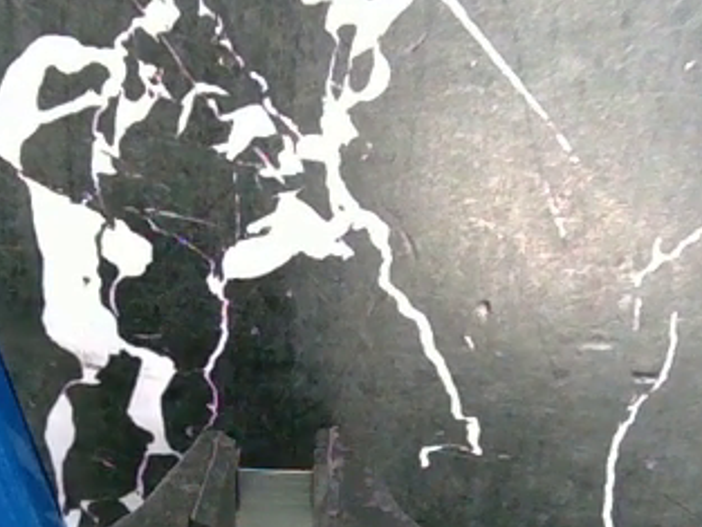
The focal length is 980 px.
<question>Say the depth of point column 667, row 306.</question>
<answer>5.9 inches</answer>
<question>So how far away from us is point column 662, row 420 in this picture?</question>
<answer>6.2 inches</answer>
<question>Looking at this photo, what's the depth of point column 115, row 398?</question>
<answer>6.0 inches</answer>
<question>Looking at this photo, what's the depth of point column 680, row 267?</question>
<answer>5.8 inches</answer>
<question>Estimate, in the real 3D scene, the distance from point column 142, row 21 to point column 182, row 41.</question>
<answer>0.2 inches</answer>
